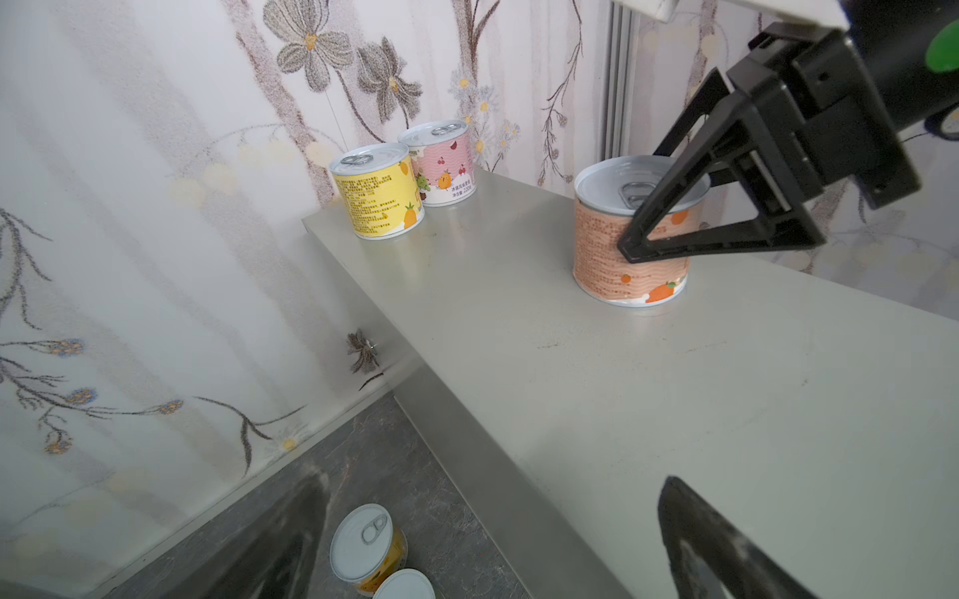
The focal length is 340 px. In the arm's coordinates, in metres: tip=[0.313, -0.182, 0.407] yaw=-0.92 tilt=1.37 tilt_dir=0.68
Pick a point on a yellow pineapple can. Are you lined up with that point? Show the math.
Yellow pineapple can: pixel (371, 171)
Spot straight below the gripper: (507, 554)
Offset right in the picture ≈ -0.098 m
Offset up in the picture ≈ 0.244 m
Picture right, in the arm's axes = (cos(yaw), sin(yaw)) = (cos(-0.92), sin(-0.92)) = (0.606, -0.796)
Picture up, in the arm's axes = (-sin(yaw), cos(yaw)) = (0.796, 0.606)
Move = offset right × picture right + offset up × picture up = -0.098 × (0.606, -0.796) + 0.244 × (0.796, 0.606) = (0.135, 0.226) m
Goal = tip + move = (0.313, -0.182) + (0.135, 0.226) = (0.448, 0.044) m
Length of the move = √(0.135² + 0.226²) = 0.263 m
Lined up (within 0.02 m)? 0.263 ≥ 0.02, so no
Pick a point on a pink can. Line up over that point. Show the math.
Pink can: pixel (437, 142)
Spot straight below the gripper: (507, 554)
Offset right in the picture ≈ -0.046 m
Offset up in the picture ≈ 0.298 m
Picture right, in the arm's axes = (cos(yaw), sin(yaw)) = (cos(-0.92), sin(-0.92)) = (0.606, -0.796)
Picture up, in the arm's axes = (-sin(yaw), cos(yaw)) = (0.796, 0.606)
Move = offset right × picture right + offset up × picture up = -0.046 × (0.606, -0.796) + 0.298 × (0.796, 0.606) = (0.209, 0.217) m
Goal = tip + move = (0.313, -0.182) + (0.209, 0.217) = (0.522, 0.035) m
Length of the move = √(0.209² + 0.217²) = 0.301 m
Lined up before the move (within 0.02 m)? 0.301 ≥ 0.02, so no
